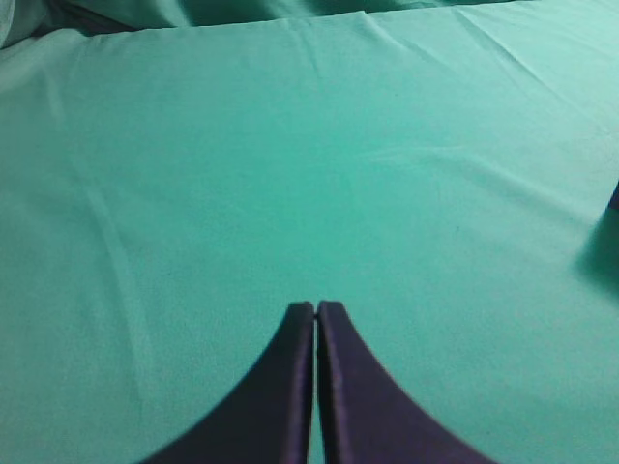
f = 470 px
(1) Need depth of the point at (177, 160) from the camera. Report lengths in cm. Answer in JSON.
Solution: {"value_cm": 39.2}
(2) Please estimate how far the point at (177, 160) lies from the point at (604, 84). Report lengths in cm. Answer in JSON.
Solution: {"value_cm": 41.2}
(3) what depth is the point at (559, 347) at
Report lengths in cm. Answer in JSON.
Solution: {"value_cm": 25.8}
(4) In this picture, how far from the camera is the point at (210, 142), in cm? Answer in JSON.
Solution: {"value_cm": 40.9}
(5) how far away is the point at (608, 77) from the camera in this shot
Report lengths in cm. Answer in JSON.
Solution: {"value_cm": 47.9}
